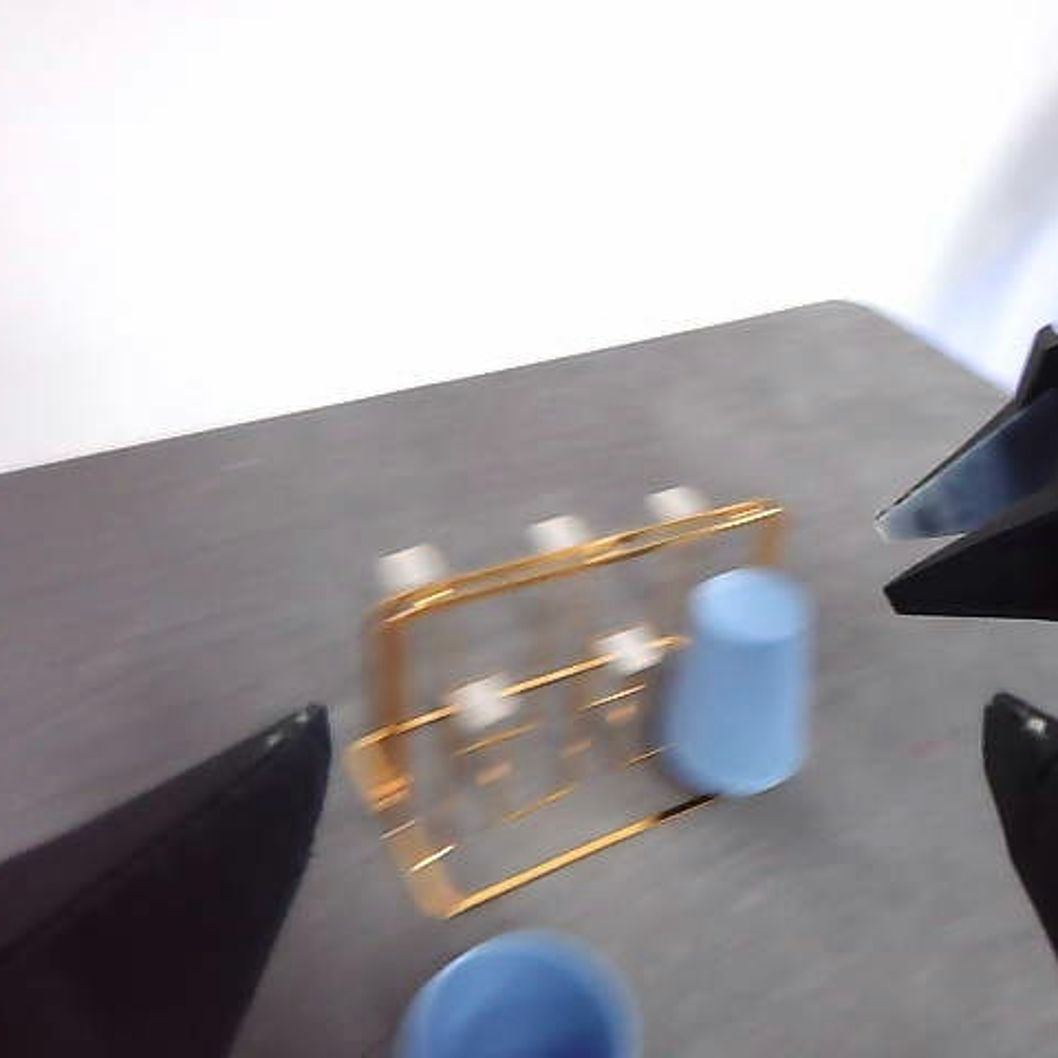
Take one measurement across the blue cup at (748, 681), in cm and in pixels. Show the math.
Real size ≈ 7.7 cm
Edge pixels: (672, 678), (807, 685)
Size in the image = √((807 − 672)² + (685 − 678)²) = 135 px
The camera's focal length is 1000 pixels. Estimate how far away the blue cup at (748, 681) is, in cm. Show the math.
Distance = focal length × real size ÷ size in the image = 1000 × 7.7 ÷ 135 = 57.0 cm
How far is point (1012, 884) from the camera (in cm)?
58.2
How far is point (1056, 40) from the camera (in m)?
1.16
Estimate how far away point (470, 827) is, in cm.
56.3
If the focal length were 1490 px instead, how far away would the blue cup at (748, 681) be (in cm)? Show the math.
Distance = focal length × real size ÷ size in the image = 1490 × 7.7 ÷ 135 = 85.0 cm
